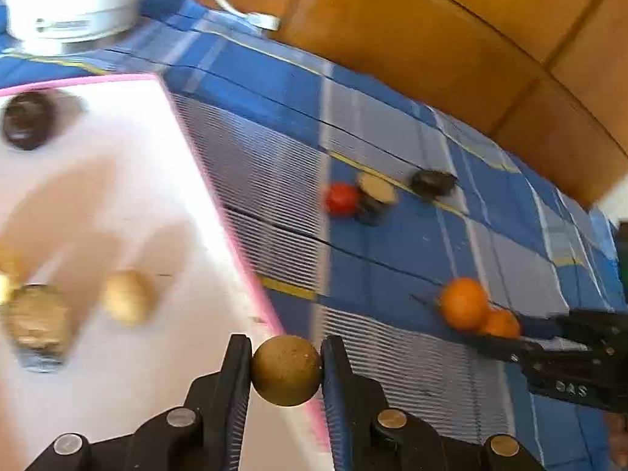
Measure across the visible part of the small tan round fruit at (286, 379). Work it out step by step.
Actual span: about 2.1 cm
Edges: (286, 335), (286, 406)
Span in pixels = 406 - 335 = 71 px
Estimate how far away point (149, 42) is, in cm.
34.3
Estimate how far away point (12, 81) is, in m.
0.239
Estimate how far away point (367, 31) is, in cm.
45.3
